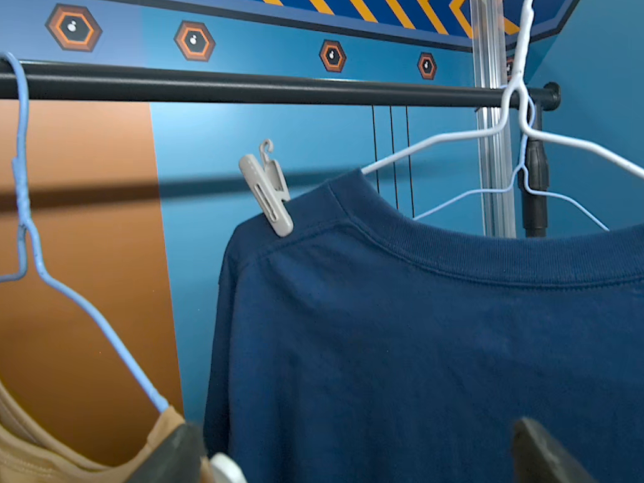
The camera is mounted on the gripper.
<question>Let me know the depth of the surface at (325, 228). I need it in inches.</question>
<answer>10.8 in.</answer>
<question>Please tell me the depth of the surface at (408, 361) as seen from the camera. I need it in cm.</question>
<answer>24.8 cm.</answer>
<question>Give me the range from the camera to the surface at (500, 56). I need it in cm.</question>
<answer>73.2 cm.</answer>
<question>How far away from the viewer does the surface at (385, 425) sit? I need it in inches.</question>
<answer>10.1 in.</answer>
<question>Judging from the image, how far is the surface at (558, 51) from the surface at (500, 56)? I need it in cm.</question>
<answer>10.6 cm.</answer>
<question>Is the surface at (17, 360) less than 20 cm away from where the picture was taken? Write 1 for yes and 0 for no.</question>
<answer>0</answer>
